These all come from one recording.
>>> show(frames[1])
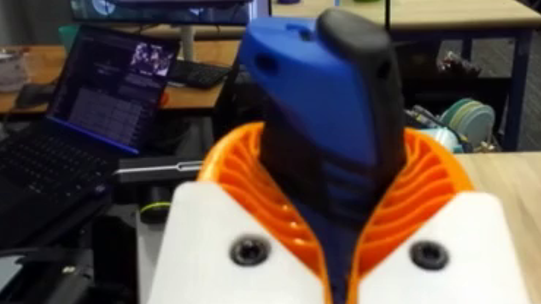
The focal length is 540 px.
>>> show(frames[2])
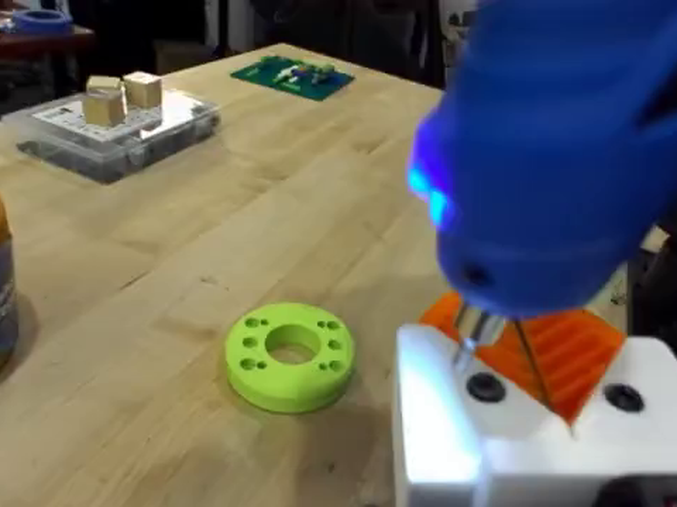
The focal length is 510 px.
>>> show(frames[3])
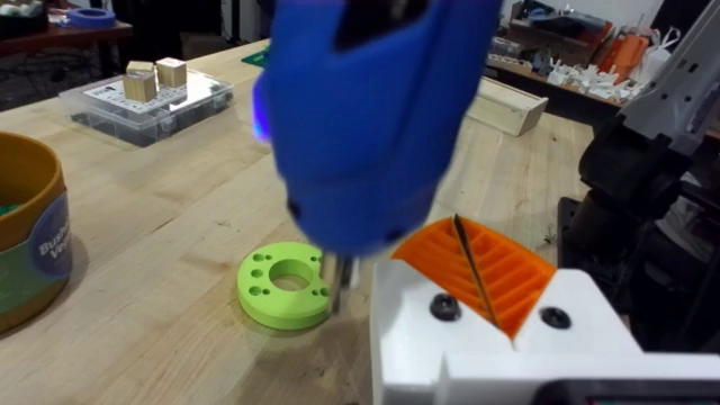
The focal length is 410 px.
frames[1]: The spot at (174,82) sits 61.3 inches from the camera.
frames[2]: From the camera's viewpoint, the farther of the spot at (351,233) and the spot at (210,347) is the spot at (351,233).
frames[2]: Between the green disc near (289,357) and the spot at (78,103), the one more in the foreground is the green disc near (289,357).
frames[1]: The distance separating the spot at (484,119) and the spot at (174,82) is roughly 33.9 inches.
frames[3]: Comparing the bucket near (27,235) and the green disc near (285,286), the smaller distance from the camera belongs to the bucket.
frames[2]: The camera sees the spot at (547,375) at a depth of 4.7 inches.
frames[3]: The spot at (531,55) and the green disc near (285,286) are 72.6 inches apart.
